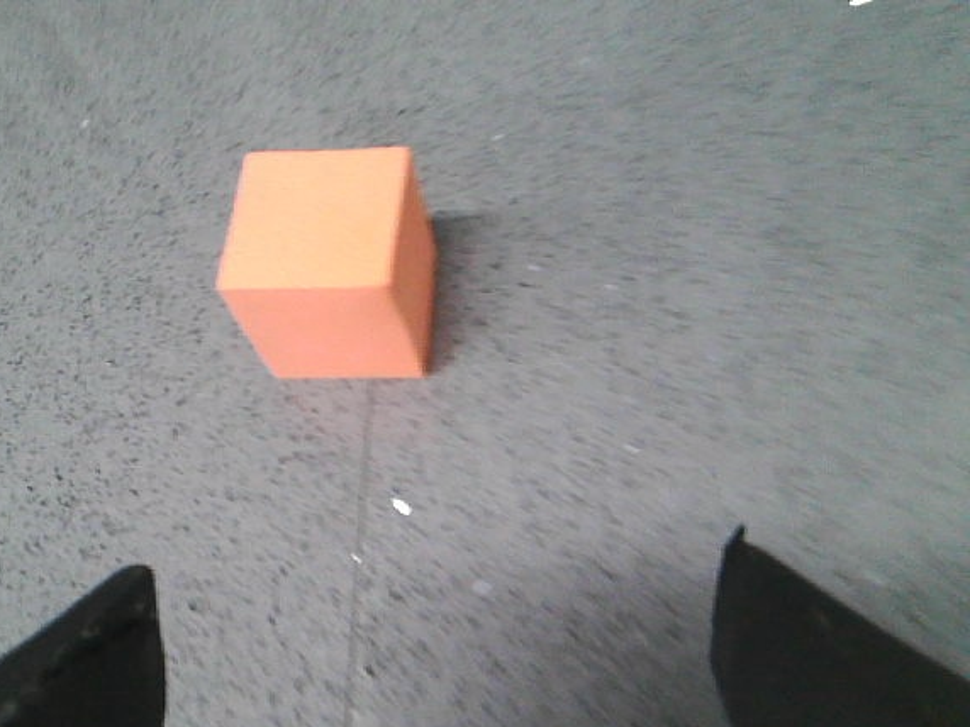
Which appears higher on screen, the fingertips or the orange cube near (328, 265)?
The orange cube near (328, 265).
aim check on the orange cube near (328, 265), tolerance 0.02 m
No
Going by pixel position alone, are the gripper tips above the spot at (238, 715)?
Yes.
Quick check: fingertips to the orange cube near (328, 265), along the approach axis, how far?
Approx. 0.175 m.
